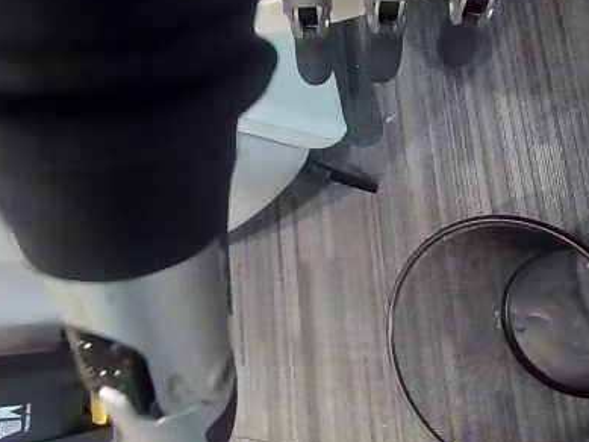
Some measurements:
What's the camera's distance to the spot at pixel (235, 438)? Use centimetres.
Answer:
104.0
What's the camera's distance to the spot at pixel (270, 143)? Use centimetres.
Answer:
66.1
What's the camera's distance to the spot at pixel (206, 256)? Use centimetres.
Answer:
6.1
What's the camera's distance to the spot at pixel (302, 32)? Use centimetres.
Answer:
15.2
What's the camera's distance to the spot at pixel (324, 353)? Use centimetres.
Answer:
89.5
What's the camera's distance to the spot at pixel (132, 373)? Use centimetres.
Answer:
6.2
